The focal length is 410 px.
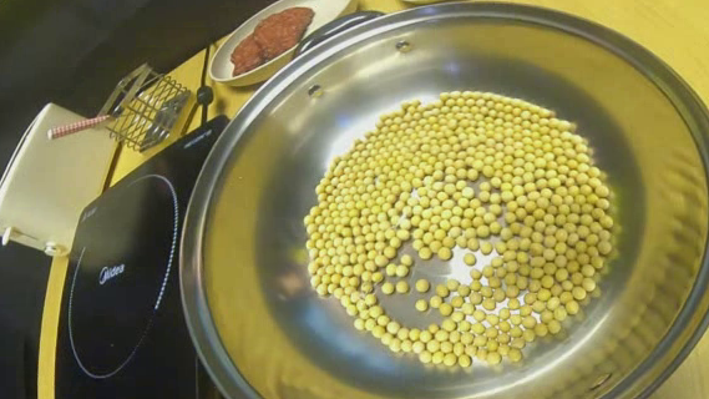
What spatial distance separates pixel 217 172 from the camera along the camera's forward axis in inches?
9.52

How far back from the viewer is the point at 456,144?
0.227 m

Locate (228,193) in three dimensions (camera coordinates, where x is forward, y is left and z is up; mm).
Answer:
(240, 77, 7)

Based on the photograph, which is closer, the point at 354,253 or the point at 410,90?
the point at 354,253

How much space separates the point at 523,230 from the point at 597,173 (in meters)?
0.054

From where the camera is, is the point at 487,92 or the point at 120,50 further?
the point at 120,50

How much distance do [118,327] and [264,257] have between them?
158mm

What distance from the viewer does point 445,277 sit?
0.191m

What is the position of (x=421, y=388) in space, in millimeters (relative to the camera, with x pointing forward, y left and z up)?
(159, -30, -95)

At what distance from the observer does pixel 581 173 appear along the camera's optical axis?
182 millimetres

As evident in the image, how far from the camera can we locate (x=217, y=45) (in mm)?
614

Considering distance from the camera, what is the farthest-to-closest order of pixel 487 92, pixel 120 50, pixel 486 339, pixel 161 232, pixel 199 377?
pixel 120 50 > pixel 161 232 > pixel 487 92 > pixel 199 377 > pixel 486 339

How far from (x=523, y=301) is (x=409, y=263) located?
0.209ft

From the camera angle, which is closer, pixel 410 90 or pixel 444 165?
pixel 444 165

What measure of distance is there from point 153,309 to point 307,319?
0.129 meters

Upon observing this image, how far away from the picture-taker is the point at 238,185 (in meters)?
0.246

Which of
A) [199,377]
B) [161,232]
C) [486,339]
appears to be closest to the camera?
[486,339]

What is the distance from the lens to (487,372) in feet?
0.505

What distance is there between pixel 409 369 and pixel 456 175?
4.72 inches

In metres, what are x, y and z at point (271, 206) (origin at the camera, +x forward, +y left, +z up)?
(0.249, 0.052, -0.003)

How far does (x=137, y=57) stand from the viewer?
24.12 inches

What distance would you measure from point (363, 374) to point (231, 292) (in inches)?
3.46

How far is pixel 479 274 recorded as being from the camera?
183 mm
